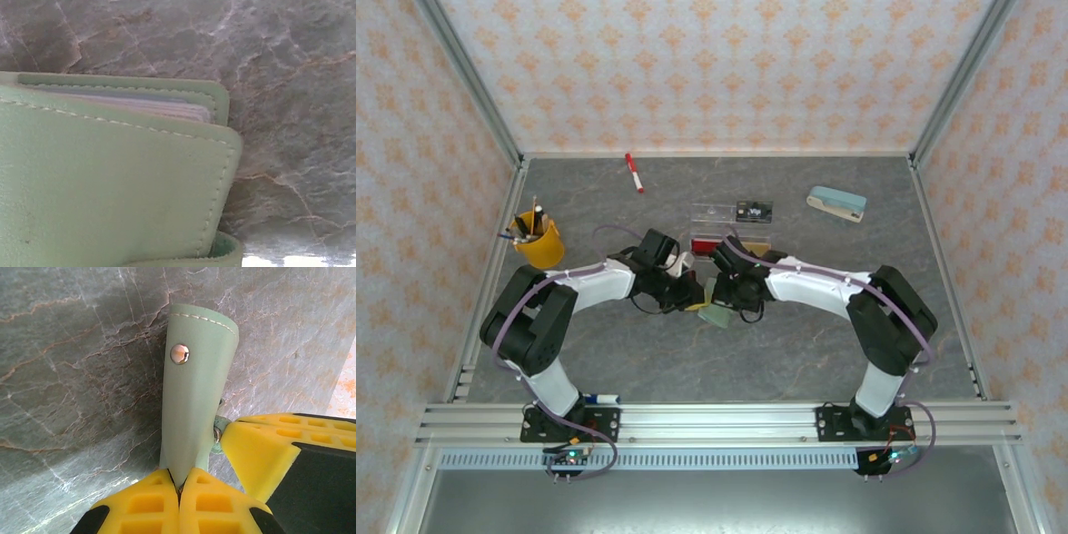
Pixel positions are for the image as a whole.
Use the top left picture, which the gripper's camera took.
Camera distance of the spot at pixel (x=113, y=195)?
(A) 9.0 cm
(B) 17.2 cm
(A)
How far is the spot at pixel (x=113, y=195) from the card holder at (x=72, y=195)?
1.0 cm
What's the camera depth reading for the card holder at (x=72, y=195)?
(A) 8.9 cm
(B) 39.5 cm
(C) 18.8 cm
(A)
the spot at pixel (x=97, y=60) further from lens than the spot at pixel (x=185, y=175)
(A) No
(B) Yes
(B)
